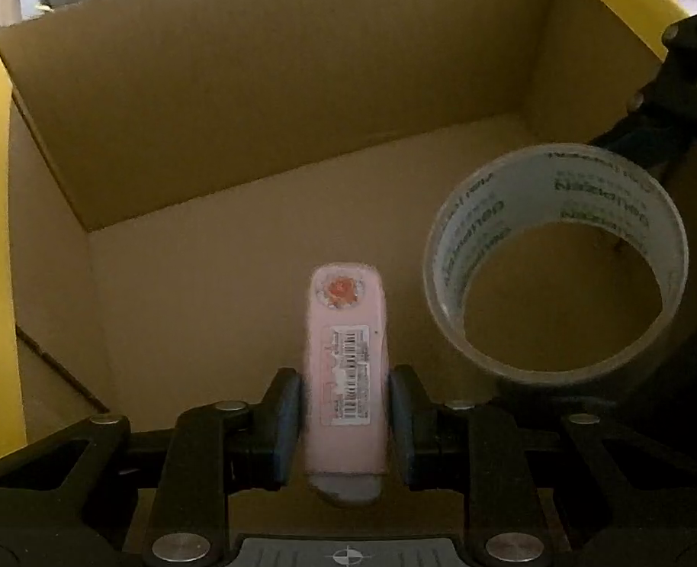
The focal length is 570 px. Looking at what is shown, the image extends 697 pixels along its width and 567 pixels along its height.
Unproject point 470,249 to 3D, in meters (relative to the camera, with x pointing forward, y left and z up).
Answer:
(0.203, -0.044, 0.012)

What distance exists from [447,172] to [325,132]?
6.4cm

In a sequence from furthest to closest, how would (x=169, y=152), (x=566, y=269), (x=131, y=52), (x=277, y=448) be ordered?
1. (x=566, y=269)
2. (x=169, y=152)
3. (x=131, y=52)
4. (x=277, y=448)

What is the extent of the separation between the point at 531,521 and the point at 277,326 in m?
0.176

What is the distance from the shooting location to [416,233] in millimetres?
256

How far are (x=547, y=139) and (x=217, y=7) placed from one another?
7.13 inches

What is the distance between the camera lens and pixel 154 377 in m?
0.220

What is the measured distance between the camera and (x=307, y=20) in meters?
0.194

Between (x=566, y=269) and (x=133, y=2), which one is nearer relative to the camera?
(x=133, y=2)

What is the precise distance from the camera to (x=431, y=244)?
182 millimetres

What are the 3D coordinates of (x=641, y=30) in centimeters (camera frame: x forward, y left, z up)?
(18.1, -11.3, 9.5)

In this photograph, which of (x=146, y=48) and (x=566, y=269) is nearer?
(x=146, y=48)

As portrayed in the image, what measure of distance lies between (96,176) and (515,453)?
20.1 cm

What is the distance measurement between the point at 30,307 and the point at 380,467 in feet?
0.342

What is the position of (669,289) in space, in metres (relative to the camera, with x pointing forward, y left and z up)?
(0.156, -0.098, -0.003)

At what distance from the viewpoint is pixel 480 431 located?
0.094 meters

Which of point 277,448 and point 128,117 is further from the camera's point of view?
point 128,117

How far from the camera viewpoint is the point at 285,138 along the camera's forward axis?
0.246m

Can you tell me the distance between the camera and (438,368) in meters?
0.226

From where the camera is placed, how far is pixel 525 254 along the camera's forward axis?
0.835 feet

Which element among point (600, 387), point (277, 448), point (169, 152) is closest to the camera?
point (277, 448)

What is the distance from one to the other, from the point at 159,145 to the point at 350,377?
0.433ft

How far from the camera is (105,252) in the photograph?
244mm
